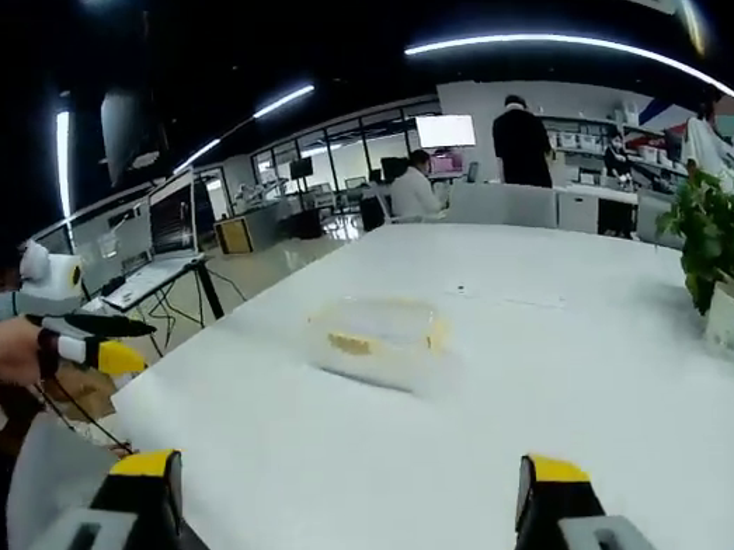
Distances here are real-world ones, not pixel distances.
distance between the spot at (309, 383) and the spot at (292, 89): 4.719 meters
spatial distance the spot at (253, 115) to the spot at (524, 431): 5.438 meters
point-to-point distance the spot at (439, 535)–the spot at (379, 274): 0.619 meters
the spot at (439, 535) depth estimate: 0.164 meters
the spot at (315, 80) camera distance: 3.715 meters
lens-to-spot at (253, 115) distance: 4.305 meters
greater camera distance (the spot at (524, 431), the spot at (292, 89)): the spot at (292, 89)
camera range to the spot at (379, 274): 0.746 meters
